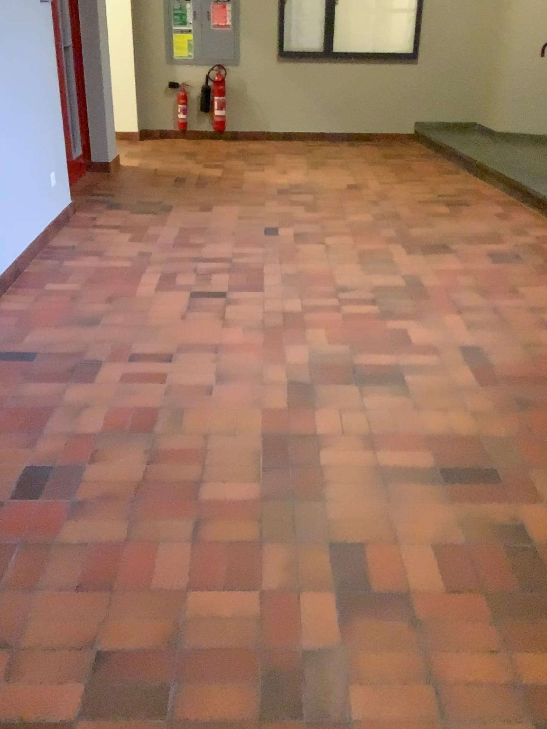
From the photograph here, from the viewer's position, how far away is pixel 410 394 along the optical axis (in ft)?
10.1

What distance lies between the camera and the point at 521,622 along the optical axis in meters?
1.96

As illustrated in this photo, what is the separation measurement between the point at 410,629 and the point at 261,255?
3107 mm

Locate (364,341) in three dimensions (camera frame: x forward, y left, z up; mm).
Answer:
(3568, -431, 109)

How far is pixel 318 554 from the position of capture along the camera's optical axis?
7.19ft

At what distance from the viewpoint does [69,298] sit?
3995 millimetres

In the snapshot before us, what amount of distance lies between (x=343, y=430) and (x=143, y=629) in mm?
1166

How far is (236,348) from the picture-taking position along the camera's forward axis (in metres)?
3.47

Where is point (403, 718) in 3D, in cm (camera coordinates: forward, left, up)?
(169, -29, -79)

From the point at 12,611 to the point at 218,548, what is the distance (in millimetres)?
588

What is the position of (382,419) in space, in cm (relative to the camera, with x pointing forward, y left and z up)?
(290, -42, -21)

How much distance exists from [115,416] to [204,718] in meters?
1.43

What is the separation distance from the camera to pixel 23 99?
438cm

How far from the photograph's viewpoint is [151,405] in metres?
2.99

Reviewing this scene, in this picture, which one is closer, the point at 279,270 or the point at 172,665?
the point at 172,665

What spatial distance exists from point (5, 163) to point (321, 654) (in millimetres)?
3254

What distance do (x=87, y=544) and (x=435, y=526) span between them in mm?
1051

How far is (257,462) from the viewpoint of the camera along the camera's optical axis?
2633 mm

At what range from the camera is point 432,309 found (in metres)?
3.96
